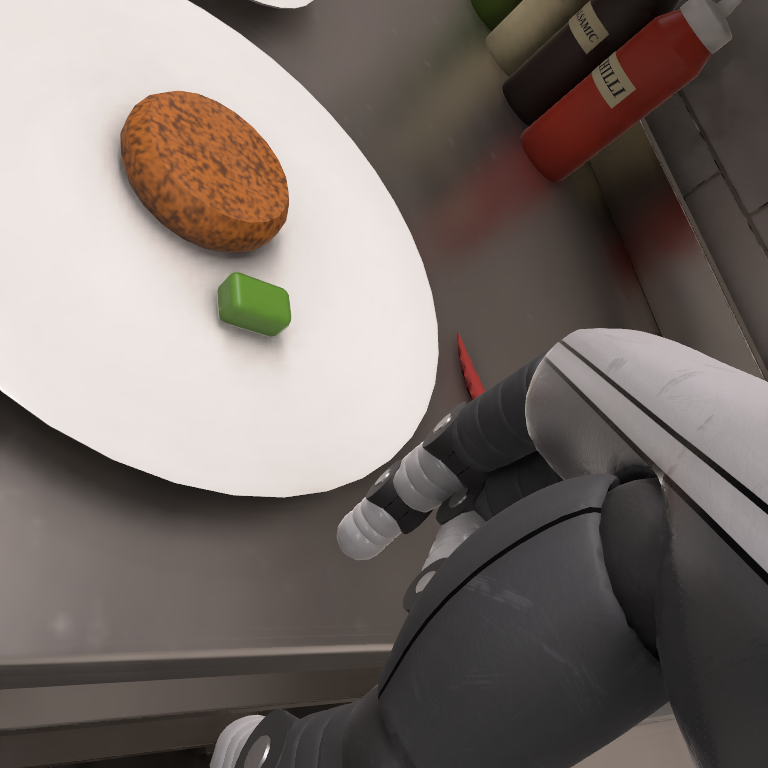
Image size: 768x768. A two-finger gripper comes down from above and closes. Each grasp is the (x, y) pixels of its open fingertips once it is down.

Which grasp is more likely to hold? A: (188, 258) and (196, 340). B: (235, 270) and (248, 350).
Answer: B

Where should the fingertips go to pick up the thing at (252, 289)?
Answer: [[245, 271], [251, 352]]

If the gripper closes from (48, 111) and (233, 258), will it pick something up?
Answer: No

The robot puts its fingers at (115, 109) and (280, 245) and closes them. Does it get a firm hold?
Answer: Yes

